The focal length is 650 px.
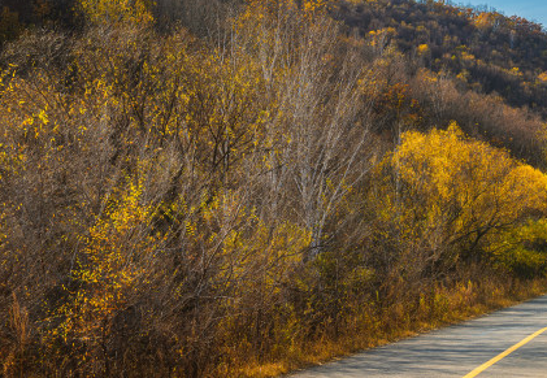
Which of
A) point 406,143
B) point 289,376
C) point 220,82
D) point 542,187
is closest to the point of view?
point 289,376

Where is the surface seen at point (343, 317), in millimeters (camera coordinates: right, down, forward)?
(1526, 2728, 14106)

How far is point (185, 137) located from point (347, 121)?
6519 millimetres

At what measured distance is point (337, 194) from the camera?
16.4 meters

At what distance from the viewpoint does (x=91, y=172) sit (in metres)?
9.50

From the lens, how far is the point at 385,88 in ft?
150

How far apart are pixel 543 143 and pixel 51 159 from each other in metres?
59.3

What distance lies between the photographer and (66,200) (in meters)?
9.43

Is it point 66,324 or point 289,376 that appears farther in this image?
point 289,376

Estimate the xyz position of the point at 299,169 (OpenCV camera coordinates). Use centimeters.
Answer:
(66, -49, 1605)

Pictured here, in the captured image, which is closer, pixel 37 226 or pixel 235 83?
pixel 37 226

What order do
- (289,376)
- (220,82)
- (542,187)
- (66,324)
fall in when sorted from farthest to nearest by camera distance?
(542,187) → (220,82) → (289,376) → (66,324)

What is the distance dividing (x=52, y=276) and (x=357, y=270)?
8.26 m

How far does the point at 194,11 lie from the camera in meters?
48.8

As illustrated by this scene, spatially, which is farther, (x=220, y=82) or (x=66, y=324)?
(x=220, y=82)

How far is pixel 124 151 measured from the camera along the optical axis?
10.1 meters

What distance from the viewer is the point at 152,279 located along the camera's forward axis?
28.8 feet

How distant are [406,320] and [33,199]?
962 centimetres

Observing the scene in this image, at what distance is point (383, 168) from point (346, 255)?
10.1 meters

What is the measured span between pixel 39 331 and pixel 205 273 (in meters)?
2.53

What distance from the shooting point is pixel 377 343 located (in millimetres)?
13158

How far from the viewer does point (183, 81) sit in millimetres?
11195

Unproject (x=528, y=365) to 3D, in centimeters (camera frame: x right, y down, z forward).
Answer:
(397, 275, 1003)
